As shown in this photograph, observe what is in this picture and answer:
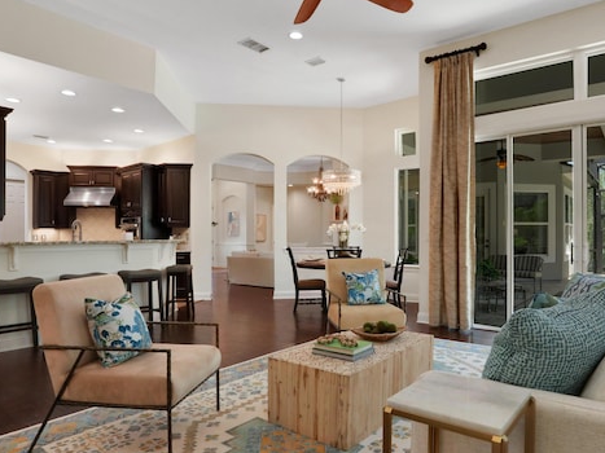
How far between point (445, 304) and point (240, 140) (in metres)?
4.91

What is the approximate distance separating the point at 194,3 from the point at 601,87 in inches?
176

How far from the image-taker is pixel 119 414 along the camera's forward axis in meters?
2.86

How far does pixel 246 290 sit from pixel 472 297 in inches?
206

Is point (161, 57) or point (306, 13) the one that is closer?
point (306, 13)

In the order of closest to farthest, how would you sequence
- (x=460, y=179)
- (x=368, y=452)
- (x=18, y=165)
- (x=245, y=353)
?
(x=368, y=452)
(x=245, y=353)
(x=460, y=179)
(x=18, y=165)

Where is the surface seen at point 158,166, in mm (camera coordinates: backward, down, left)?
(-8291, -1138, 2690)

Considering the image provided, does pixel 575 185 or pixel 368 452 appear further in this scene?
pixel 575 185

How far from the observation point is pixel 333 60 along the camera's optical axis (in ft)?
19.4

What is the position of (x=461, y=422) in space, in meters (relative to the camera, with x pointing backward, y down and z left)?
(-1.15, 0.57, -0.46)

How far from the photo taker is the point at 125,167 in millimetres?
8688

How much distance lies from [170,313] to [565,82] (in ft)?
20.0

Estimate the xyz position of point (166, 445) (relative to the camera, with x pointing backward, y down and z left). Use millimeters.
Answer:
(-2423, 1241, 756)

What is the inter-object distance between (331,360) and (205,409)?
3.15 feet

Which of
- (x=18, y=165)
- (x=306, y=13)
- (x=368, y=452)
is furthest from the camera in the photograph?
(x=18, y=165)

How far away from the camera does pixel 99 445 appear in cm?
245

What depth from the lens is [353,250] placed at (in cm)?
667

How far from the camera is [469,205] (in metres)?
5.05

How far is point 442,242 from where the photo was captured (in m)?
5.26

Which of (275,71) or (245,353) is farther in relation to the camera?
(275,71)

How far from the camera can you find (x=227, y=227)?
14.2 m

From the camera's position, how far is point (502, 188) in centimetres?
512

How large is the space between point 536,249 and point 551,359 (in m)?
4.13
